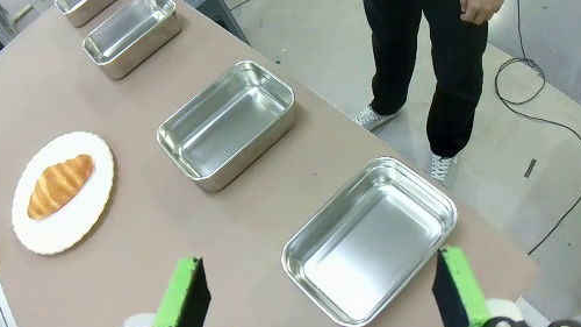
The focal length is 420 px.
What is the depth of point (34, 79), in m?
0.80
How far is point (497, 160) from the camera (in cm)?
145.4
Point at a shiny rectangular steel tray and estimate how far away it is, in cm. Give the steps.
Pixel: (374, 235)
Endpoints: (311, 299), (427, 183)
Apparent size = √((427 - 311)² + (299 - 183)²) = 164 px
Real size ≈ 18.8 cm
Distance from the camera = focal length × real size / apparent size = 420 × 18.8 / 164 = 48.1 cm
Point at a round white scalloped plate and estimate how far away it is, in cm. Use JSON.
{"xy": [49, 235], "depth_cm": 57.3}
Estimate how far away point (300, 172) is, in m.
0.57
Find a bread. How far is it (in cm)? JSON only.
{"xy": [62, 180], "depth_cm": 59.6}
